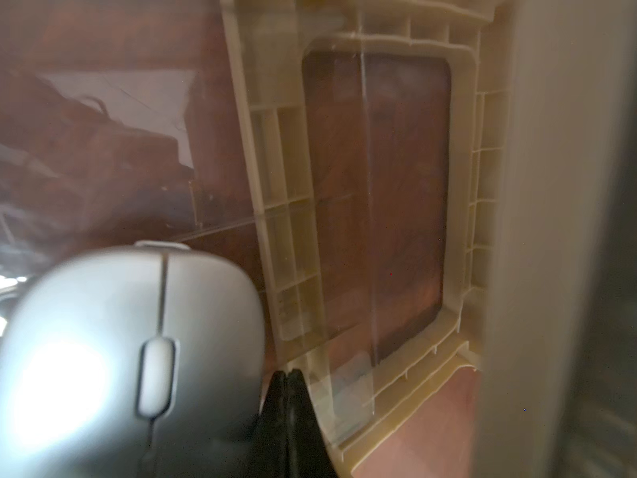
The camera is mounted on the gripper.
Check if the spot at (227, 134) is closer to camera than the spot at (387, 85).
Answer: Yes
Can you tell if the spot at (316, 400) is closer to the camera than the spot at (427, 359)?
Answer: Yes
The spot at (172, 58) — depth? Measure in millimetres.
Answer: 72 millimeters
